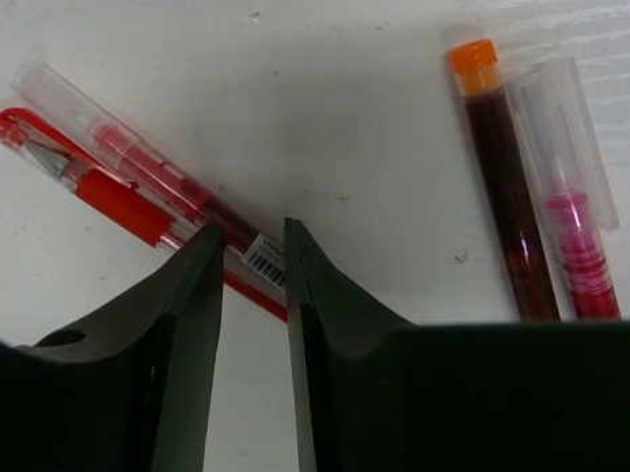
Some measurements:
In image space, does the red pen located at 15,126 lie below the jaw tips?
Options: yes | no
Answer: no
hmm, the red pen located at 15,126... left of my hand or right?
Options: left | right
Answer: left
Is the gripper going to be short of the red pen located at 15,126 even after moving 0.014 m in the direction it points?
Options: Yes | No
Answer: Yes
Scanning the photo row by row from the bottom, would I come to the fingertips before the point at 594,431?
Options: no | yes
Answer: no
